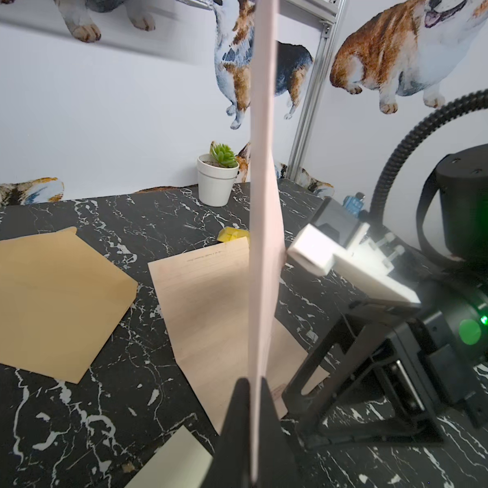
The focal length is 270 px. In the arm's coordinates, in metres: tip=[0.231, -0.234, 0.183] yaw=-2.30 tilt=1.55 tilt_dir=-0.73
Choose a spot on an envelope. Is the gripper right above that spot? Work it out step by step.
Envelope: at (29, 306)
Where the gripper would land: (253, 392)
Offset right in the picture: about -0.217 m
Offset up in the picture: about 0.174 m
Picture right, in the arm's axes = (cos(yaw), sin(yaw)) = (cos(-2.30), sin(-2.30)) = (-0.666, -0.746)
Picture up, in the arm's axes = (-sin(yaw), cos(yaw)) = (0.746, -0.666)
Move = offset right * picture right + offset up * picture up = -0.217 * (-0.666, -0.746) + 0.174 * (0.746, -0.666) = (0.274, 0.046) m
Goal = tip + move = (0.231, -0.234) + (0.274, 0.046) = (0.505, -0.188) m
Length of the move = sqrt(0.274^2 + 0.046^2) = 0.278 m
Lined up (within 0.02 m)? 0.278 >= 0.02, so no
